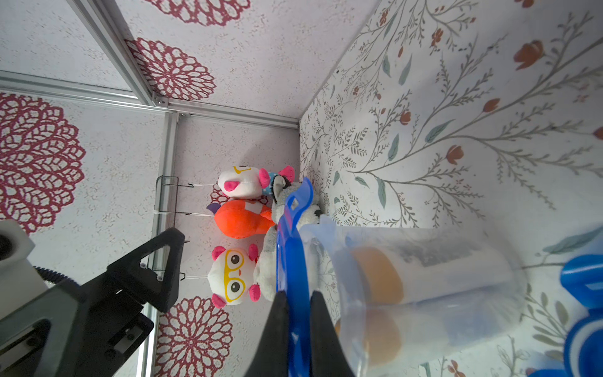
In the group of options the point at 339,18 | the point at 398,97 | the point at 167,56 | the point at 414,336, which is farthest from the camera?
the point at 167,56

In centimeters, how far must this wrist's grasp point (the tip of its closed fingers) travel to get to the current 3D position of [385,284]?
4.1

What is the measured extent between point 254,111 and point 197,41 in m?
0.261

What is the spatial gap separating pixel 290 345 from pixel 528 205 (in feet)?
0.566

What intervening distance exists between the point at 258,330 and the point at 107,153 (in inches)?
24.24

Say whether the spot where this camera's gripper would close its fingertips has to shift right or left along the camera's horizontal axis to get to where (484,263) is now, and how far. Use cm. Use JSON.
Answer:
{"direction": "right", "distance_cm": 11.8}

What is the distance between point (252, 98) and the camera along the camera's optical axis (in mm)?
598

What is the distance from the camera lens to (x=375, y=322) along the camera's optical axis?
3.55 inches

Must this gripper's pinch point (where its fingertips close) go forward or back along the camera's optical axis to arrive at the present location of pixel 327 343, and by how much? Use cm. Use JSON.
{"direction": "back", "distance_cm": 3.0}

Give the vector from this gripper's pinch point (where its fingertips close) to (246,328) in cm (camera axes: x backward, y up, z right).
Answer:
(-50.9, -33.5, -15.1)

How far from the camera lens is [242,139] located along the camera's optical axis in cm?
67.6

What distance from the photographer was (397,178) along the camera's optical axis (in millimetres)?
250

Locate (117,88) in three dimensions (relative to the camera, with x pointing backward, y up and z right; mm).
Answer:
(-557, 237, -483)

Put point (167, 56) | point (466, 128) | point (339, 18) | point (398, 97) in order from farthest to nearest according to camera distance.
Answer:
point (167, 56)
point (339, 18)
point (398, 97)
point (466, 128)

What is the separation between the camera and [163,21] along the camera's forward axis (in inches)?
14.67

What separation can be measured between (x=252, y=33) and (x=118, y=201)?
515 mm

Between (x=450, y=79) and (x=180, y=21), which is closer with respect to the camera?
(x=450, y=79)

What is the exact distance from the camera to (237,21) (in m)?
0.370

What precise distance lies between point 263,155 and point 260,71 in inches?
9.92

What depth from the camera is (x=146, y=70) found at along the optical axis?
0.488 metres

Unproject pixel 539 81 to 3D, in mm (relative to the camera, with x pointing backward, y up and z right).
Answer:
(-137, 62, 157)

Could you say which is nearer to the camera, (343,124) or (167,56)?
(343,124)

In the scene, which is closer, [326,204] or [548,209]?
[548,209]

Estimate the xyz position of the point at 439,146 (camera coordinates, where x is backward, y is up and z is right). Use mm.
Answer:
(-202, 34, 134)

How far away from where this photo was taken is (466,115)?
7.05 inches

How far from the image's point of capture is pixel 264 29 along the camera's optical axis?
1.267ft

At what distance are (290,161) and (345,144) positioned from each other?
35.3cm
